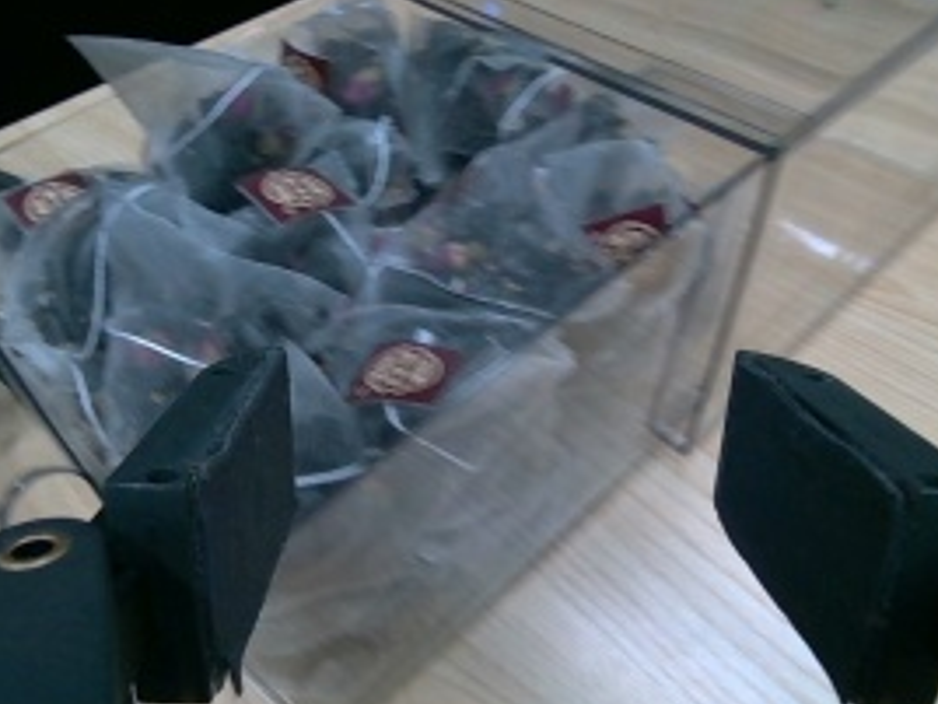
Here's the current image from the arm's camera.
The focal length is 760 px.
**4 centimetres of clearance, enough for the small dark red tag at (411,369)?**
yes

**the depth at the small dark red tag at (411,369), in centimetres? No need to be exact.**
15 centimetres

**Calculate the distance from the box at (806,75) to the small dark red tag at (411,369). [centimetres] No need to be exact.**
28 centimetres

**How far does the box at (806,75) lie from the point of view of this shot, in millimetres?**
337 millimetres

